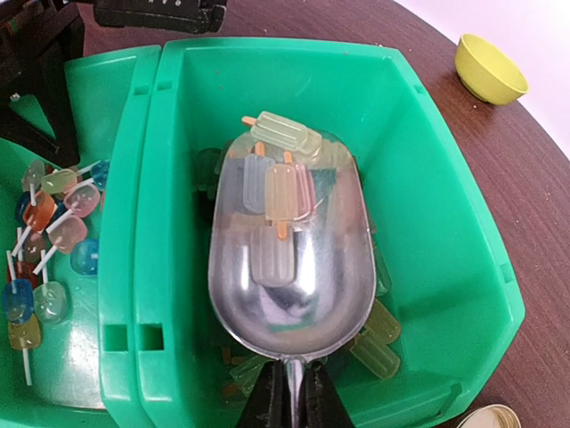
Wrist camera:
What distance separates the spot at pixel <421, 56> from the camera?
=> 13.3 inches
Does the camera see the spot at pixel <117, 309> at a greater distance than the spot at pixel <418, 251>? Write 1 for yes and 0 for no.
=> 0
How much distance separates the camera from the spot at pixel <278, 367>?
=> 3.2 inches
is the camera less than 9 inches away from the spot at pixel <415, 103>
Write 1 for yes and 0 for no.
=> 1
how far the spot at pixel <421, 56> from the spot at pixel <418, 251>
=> 12.8 inches
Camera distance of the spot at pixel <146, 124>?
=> 3.7 inches
